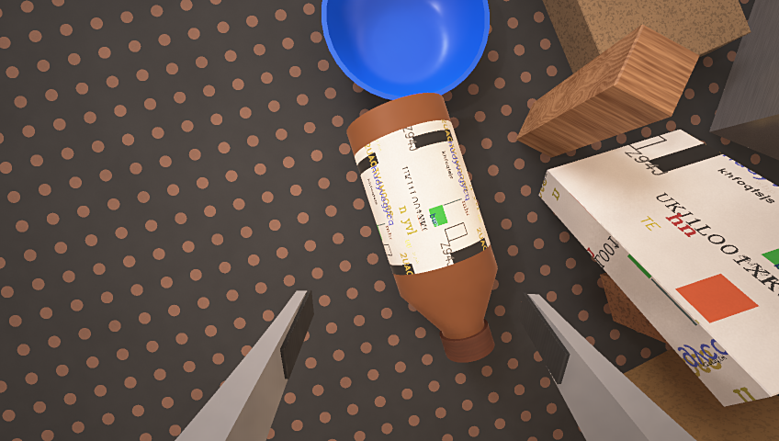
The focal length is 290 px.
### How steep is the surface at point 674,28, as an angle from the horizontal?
approx. 0°

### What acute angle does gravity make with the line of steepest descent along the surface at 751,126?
approx. 1°

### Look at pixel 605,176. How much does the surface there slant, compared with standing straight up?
approx. 48°

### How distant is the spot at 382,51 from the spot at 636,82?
approx. 15 cm

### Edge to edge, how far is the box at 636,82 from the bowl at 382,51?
approx. 5 cm

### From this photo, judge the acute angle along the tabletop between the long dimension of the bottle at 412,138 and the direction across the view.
approx. 72°

